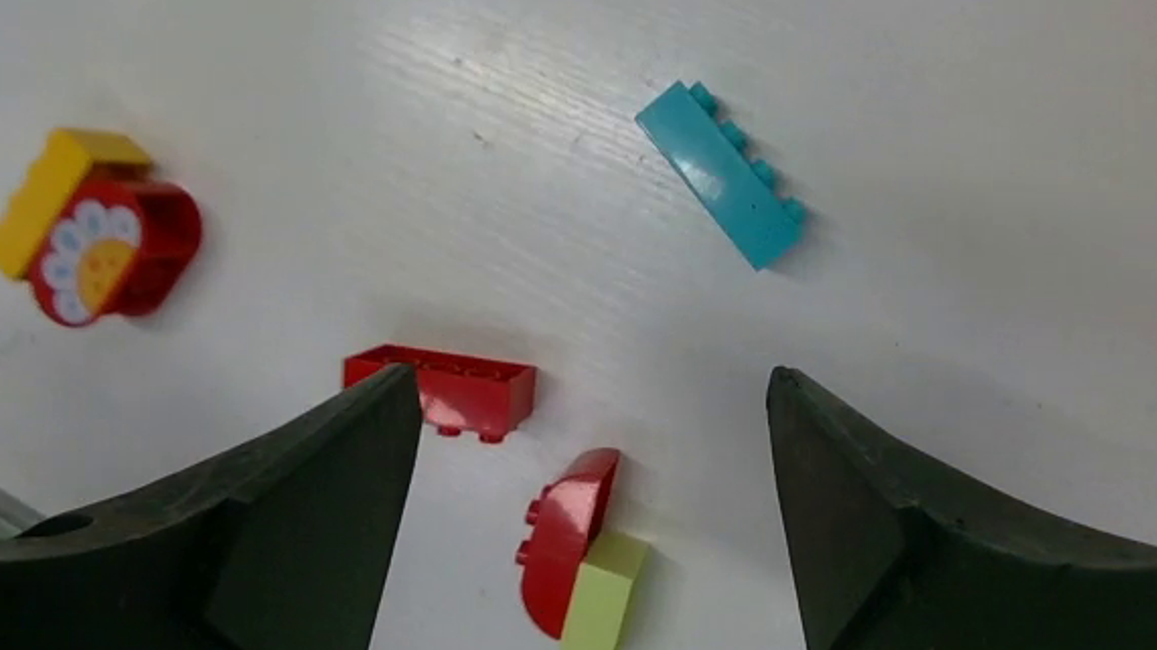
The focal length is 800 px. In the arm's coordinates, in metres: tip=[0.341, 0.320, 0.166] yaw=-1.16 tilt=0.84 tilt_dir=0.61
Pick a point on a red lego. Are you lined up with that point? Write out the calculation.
Red lego: at (566, 517)
Going straight down, the gripper lands at: (694, 316)
Offset right in the image ≈ -0.039 m
Offset up in the image ≈ -0.068 m
Image right, in the arm's axes = (cos(yaw), sin(yaw)) = (cos(-1.16), sin(-1.16)) = (0.399, -0.917)
Image up, in the arm's axes = (-sin(yaw), cos(yaw)) = (0.917, 0.399)
Move = offset right * image right + offset up * image up = -0.039 * (0.399, -0.917) + (-0.068) * (0.917, 0.399) = (-0.078, 0.009) m
Goal = tip + move = (0.341, 0.320) + (-0.078, 0.009) = (0.263, 0.329) m
Distance to move = sqrt((-0.078)^2 + 0.009^2) = 0.079 m
Lined up (within 0.02 m)? 0.079 >= 0.02, so no
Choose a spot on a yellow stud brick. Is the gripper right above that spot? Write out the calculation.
Yellow stud brick: at (73, 152)
Going straight down, the gripper lands at: (694, 316)
Offset right in the image ≈ -0.231 m
Offset up in the image ≈ 0.060 m
Image right, in the arm's axes = (cos(yaw), sin(yaw)) = (cos(-1.16), sin(-1.16)) = (0.399, -0.917)
Image up, in the arm's axes = (-sin(yaw), cos(yaw)) = (0.917, 0.399)
Move = offset right * image right + offset up * image up = -0.231 * (0.399, -0.917) + 0.060 * (0.917, 0.399) = (-0.037, 0.236) m
Goal = tip + move = (0.341, 0.320) + (-0.037, 0.236) = (0.304, 0.556) m
Distance to move = sqrt((-0.037)^2 + 0.236^2) = 0.239 m
Lined up (within 0.02 m)? 0.239 >= 0.02, so no
